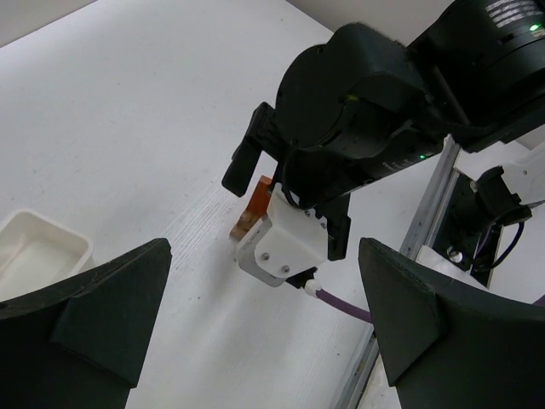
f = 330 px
> sideways move needed to align with the wedge seen at 258,200? Measure in inches. Just the number. Count right as positive.
-0.6
> Is the white tray seen at 34,251 left or right of the robot hand?
left
> gripper pushed 4 in where it points... still short of the wedge seen at 258,200?
yes
